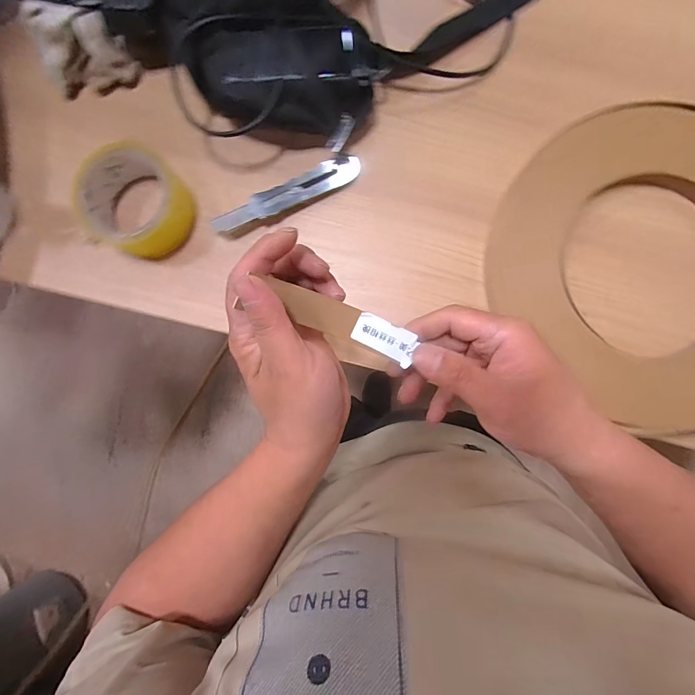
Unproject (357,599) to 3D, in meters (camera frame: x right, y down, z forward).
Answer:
(0.005, 0.122, 0.172)

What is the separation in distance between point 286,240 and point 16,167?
0.414m

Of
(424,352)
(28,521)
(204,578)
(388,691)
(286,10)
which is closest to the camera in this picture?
(388,691)

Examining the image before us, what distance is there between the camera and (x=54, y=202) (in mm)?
396

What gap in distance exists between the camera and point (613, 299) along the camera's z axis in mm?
376

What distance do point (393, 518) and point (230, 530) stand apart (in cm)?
10.9

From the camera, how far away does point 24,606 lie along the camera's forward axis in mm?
1053

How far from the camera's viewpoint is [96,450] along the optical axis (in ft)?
4.116

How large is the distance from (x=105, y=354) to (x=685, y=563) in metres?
1.557

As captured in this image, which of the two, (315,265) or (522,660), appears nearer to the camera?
(522,660)

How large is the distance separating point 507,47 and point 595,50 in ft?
0.320

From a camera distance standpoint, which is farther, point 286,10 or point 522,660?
point 286,10

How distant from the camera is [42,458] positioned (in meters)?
1.278

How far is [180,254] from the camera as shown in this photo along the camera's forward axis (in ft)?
1.260

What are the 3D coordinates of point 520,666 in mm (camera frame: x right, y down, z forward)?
(72, 133, 149)

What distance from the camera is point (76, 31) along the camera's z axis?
36.1 cm

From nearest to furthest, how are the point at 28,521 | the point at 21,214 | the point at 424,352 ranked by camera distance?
the point at 424,352
the point at 21,214
the point at 28,521

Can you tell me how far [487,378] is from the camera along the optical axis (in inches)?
7.74

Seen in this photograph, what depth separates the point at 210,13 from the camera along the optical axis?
32.4 centimetres

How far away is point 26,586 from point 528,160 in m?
1.623

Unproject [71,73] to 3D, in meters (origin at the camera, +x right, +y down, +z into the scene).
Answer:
(-0.292, -0.290, 0.377)

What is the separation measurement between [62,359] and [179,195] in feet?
4.307

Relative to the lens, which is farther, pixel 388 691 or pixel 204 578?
pixel 204 578
